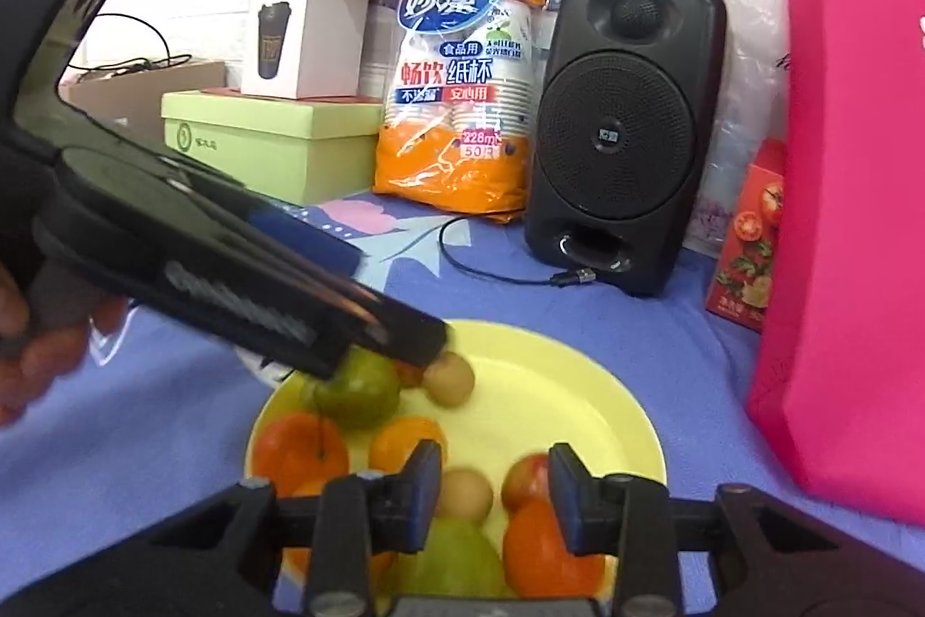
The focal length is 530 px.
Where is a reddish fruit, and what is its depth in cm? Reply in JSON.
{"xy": [528, 481], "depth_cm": 19.9}
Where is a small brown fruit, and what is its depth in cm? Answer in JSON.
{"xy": [449, 377], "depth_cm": 25.6}
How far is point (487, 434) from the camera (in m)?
0.252
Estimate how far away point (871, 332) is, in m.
0.206
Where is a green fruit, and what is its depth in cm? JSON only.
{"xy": [358, 391], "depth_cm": 23.0}
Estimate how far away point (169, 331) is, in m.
0.282
